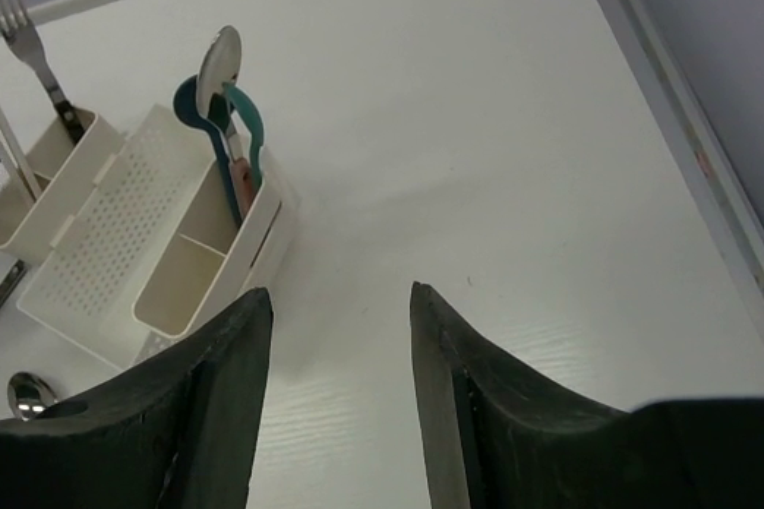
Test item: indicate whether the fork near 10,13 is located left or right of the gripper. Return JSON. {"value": "left"}
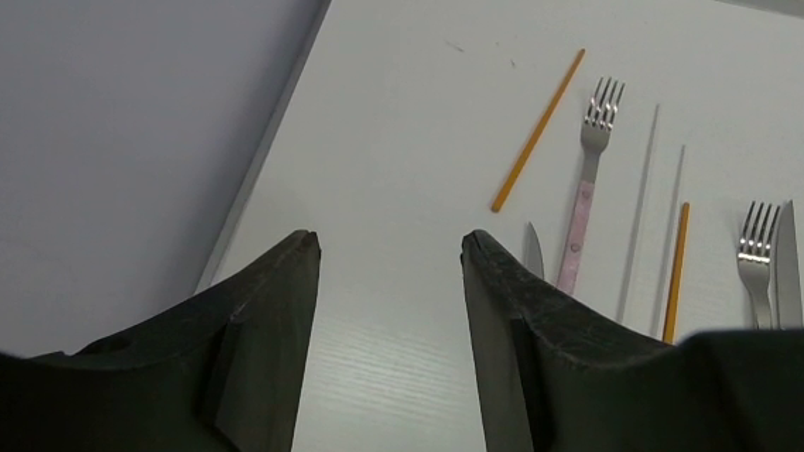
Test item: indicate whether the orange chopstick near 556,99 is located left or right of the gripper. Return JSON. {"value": "right"}
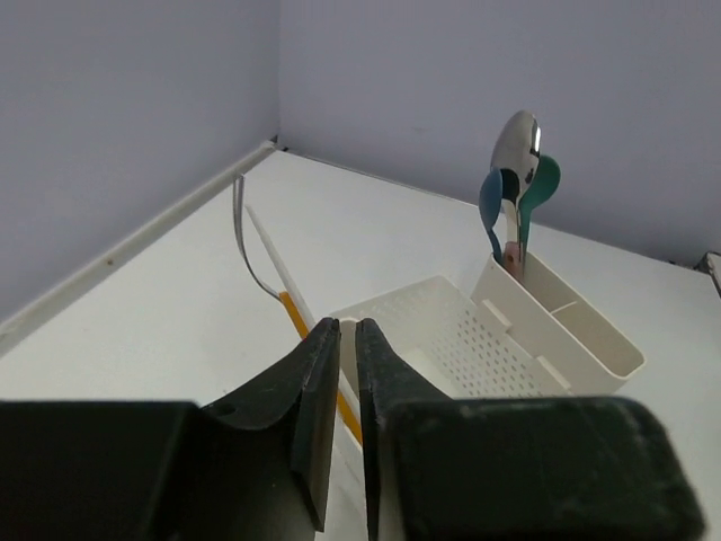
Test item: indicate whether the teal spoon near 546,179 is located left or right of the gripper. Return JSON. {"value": "right"}
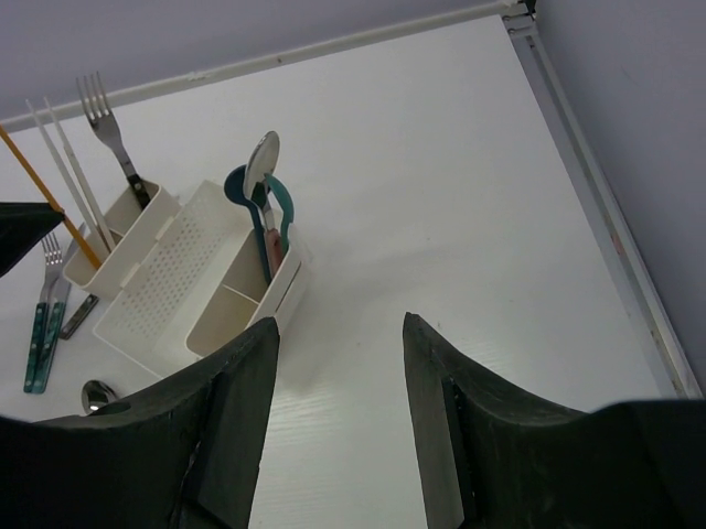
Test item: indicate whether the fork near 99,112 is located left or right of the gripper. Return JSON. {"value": "left"}
